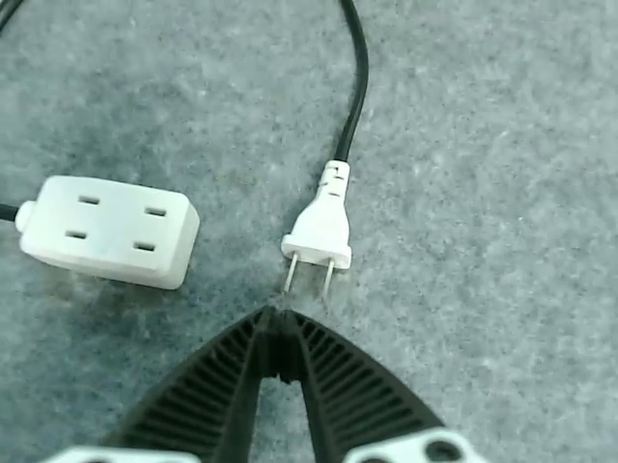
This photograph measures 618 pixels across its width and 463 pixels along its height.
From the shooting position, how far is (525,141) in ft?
0.571

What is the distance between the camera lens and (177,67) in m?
0.179

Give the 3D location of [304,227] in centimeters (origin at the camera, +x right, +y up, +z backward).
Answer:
(-0.5, 0.2, -14.7)

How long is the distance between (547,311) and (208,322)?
0.117 metres

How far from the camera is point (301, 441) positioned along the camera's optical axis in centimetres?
13.6

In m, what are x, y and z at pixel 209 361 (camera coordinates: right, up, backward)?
(-0.026, -0.030, -0.100)

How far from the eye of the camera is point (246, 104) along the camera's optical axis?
0.174m

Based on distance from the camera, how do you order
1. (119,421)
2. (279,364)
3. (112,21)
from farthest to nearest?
(112,21) > (119,421) > (279,364)

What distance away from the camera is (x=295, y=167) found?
6.55 inches

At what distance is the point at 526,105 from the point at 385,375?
0.138 metres

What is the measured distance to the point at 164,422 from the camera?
0.083 meters

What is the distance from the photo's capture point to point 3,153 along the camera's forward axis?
16.4 cm

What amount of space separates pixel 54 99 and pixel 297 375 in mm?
146

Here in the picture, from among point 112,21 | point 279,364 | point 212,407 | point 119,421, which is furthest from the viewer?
point 112,21

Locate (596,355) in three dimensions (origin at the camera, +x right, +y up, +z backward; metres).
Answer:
(0.093, -0.042, -0.148)

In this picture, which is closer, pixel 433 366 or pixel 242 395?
pixel 242 395

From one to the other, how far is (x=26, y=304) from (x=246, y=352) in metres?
0.092

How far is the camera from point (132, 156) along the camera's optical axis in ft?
0.542

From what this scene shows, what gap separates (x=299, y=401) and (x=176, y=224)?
0.227 ft

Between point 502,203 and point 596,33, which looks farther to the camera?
point 596,33

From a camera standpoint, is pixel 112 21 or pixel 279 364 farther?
pixel 112 21

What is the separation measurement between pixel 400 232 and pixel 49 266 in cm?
12.4

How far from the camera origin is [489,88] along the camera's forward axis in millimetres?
182
